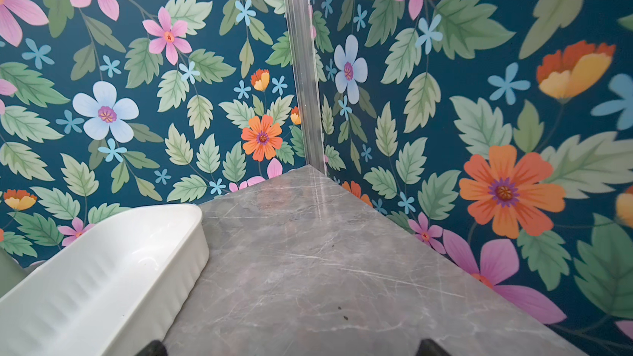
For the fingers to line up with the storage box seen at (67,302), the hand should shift 10.0 in to the left.
